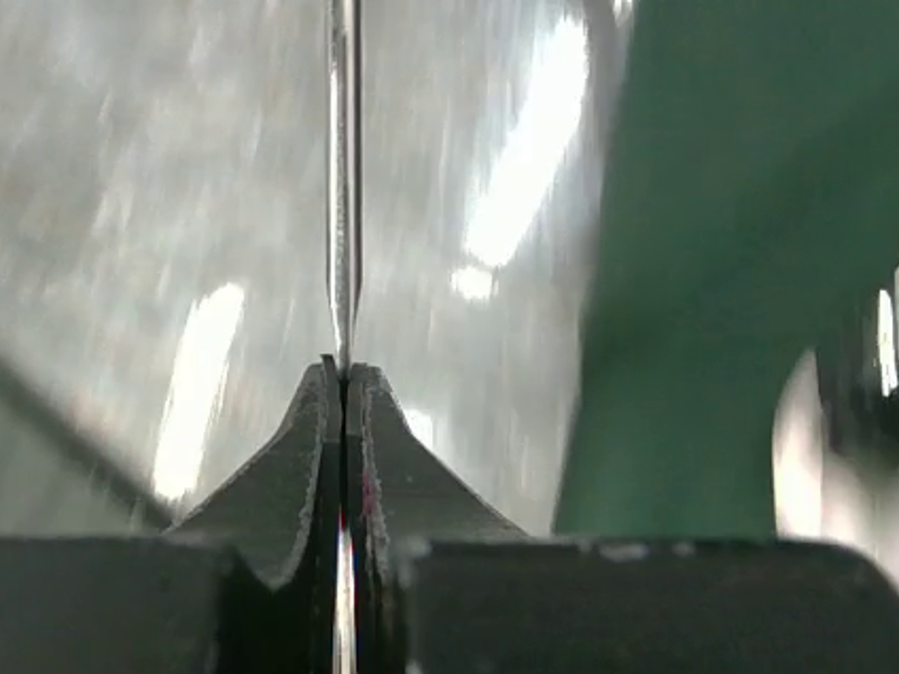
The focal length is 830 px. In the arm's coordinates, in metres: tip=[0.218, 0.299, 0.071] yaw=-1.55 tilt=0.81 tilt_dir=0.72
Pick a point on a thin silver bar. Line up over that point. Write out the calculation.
Thin silver bar: at (346, 143)
Where the gripper would land: (494, 294)
Offset right in the picture ≈ -0.038 m
Offset up in the picture ≈ 0.035 m
Picture right, in the arm's axes = (cos(yaw), sin(yaw)) = (cos(-1.55), sin(-1.55)) = (0.021, -1.000)
Picture up, in the arm's axes = (-sin(yaw), cos(yaw)) = (1.000, 0.021)
Move = offset right × picture right + offset up × picture up = -0.038 × (0.021, -1.000) + 0.035 × (1.000, 0.021) = (0.034, 0.039) m
Goal = tip + move = (0.218, 0.299) + (0.034, 0.039) = (0.252, 0.338) m
Distance to move = √(0.034² + 0.039²) = 0.052 m
Lined up to begin with (within 0.02 m)? 0.052 ≥ 0.02, so no
